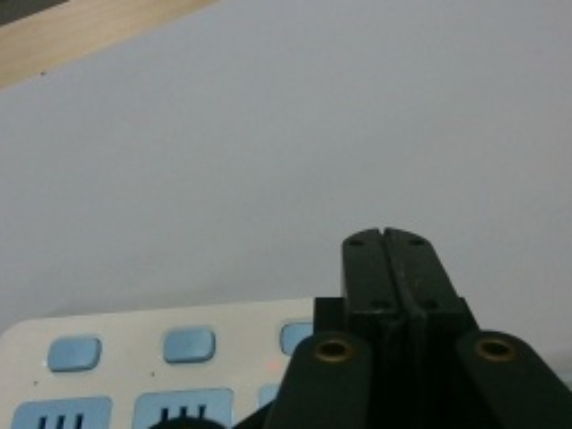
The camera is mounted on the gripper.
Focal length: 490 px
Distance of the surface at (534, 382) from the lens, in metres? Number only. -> 0.061
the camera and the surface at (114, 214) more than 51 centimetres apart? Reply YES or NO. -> NO.
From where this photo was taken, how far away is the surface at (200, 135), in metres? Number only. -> 0.279
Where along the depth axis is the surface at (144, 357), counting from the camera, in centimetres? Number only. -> 18.1
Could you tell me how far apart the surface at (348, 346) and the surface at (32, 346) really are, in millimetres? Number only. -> 159
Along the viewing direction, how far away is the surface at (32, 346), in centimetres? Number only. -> 19.1
